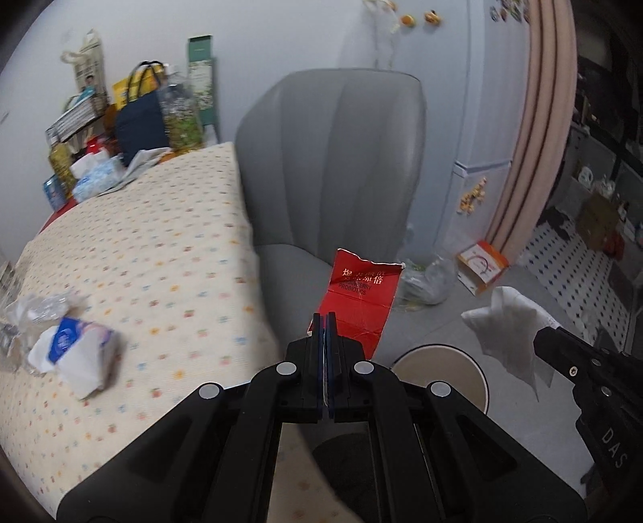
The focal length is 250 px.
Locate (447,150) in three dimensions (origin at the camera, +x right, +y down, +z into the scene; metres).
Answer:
(0.464, -0.394, 0.768)

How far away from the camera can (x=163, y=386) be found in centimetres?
13.6

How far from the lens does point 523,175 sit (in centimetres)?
82.2

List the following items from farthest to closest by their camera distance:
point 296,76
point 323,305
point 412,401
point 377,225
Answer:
point 296,76
point 377,225
point 323,305
point 412,401

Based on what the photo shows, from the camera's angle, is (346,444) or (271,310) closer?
(346,444)

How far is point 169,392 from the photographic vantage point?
0.133 m

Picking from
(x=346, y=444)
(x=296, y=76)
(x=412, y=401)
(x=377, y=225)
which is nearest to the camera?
(x=412, y=401)

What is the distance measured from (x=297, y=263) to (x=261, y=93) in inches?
28.42

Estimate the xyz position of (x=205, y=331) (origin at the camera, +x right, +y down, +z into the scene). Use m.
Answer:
(-0.090, 0.058, 0.172)

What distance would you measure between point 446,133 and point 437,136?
0.163ft

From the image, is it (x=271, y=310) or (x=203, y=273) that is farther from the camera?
(x=271, y=310)

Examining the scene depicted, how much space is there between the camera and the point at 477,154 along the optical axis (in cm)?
70.6

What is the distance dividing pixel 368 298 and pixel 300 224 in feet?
1.651

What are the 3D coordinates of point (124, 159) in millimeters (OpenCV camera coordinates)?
(-538, -268, 477)

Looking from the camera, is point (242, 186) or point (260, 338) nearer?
point (260, 338)

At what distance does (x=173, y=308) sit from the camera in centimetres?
18.7

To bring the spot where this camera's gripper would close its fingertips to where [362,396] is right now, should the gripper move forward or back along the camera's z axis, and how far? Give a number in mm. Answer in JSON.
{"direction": "back", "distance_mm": 62}

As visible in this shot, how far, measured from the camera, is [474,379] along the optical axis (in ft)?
1.387

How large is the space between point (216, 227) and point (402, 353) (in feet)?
2.817

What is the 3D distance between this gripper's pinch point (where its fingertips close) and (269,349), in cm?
7.9

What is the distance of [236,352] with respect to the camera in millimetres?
161

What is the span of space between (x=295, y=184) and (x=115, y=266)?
0.451 meters

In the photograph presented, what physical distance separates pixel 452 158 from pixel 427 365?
0.705 meters

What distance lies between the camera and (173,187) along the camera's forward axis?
0.364 m

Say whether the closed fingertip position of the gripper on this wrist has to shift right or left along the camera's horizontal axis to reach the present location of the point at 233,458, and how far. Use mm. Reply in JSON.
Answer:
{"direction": "left", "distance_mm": 20}

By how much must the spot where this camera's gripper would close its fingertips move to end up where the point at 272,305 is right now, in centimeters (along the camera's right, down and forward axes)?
(-11.0, 7.4, 41.7)

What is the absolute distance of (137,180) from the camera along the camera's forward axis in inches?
16.31
